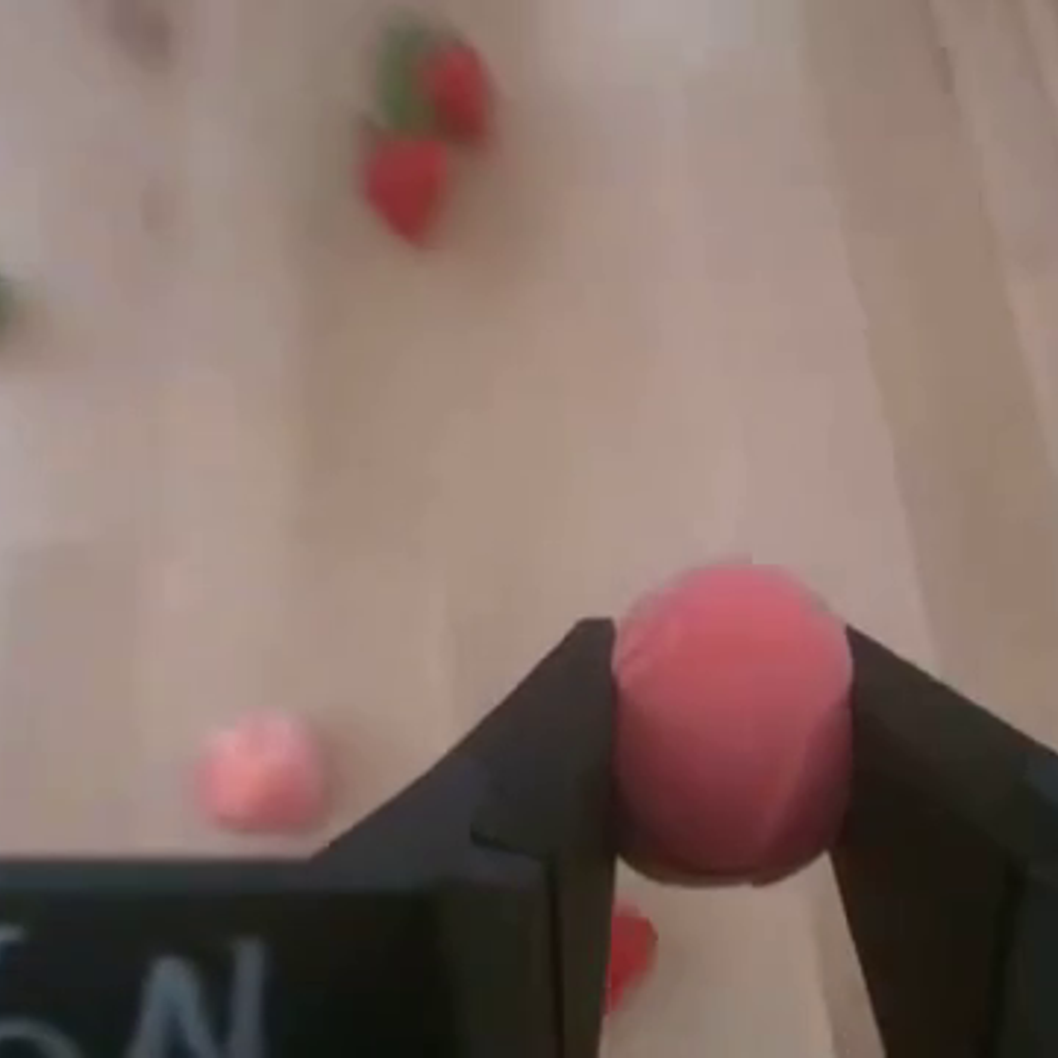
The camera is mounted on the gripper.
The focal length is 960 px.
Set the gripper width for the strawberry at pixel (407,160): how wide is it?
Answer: approximately 0.028 meters
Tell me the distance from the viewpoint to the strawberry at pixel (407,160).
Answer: approximately 0.315 meters
